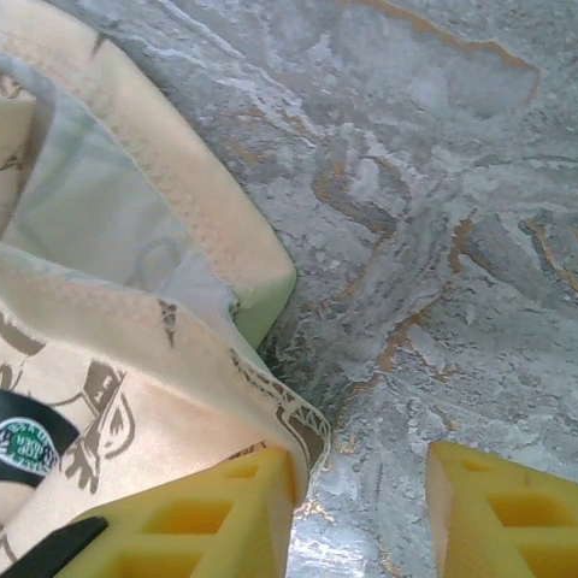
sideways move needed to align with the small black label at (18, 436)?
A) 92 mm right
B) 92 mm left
B

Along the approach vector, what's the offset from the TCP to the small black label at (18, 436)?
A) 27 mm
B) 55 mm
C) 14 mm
A

